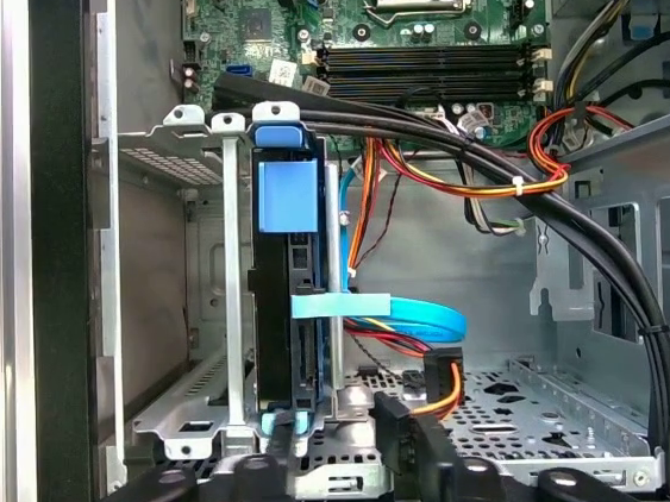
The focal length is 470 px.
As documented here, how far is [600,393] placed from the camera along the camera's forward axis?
0.268 meters

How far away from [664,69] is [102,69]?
0.356 metres

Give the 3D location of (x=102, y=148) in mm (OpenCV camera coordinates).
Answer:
(-81, -36, 162)

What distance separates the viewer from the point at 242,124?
17.2 cm

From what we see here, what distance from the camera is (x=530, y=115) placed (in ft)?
1.035

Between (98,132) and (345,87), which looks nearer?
(98,132)

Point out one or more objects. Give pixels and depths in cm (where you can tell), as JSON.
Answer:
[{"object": "blue cable", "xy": [412, 312]}, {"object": "disk", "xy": [294, 276], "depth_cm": 17.7}]

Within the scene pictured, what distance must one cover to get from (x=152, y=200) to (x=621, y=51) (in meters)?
0.326

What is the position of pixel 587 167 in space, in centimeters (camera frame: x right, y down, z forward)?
(14.8, -4.9, 27.5)

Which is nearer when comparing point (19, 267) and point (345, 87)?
point (345, 87)

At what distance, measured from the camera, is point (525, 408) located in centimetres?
24.8

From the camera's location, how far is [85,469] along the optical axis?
0.156 m

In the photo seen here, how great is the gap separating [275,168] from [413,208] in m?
0.177

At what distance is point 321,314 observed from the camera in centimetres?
16.5

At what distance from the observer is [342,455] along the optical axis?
174 mm

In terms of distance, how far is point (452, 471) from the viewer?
0.107 meters

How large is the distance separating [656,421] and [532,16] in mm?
262

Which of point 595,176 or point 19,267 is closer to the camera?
point 595,176
